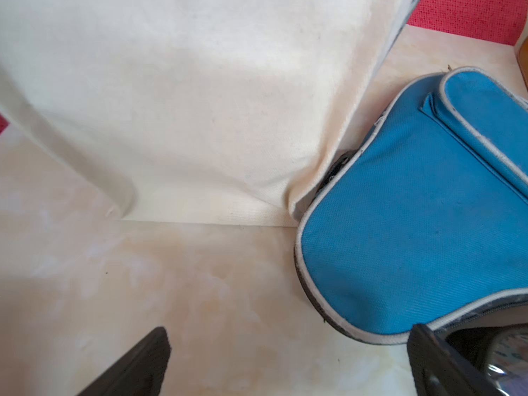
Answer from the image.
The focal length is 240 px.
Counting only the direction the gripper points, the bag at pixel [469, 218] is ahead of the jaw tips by 62 mm.
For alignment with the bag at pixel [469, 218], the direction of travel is right.
